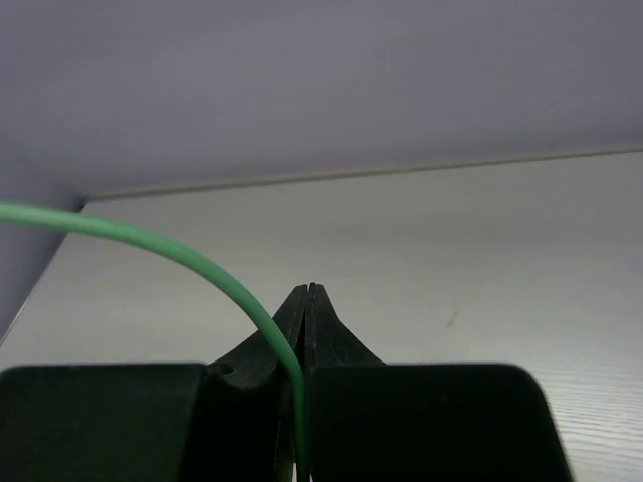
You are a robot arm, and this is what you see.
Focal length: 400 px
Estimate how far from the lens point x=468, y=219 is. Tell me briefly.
I'd say 41.8 cm.
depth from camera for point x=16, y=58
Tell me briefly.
Around 46.8 cm.
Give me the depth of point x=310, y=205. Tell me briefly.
51.3 cm or so.
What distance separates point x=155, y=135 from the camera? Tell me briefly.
Close to 53.7 cm.
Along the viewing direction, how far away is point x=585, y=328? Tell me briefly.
Close to 32.3 cm.
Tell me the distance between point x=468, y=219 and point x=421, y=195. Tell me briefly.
That's roughly 6.4 cm.
